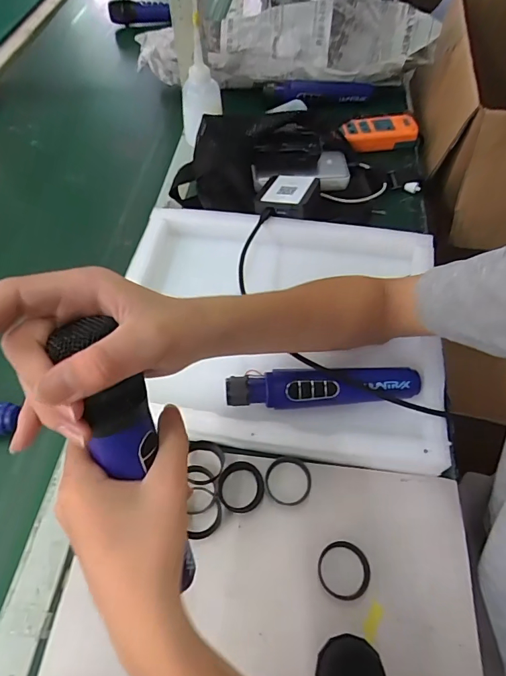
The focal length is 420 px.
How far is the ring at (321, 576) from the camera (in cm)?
36.9
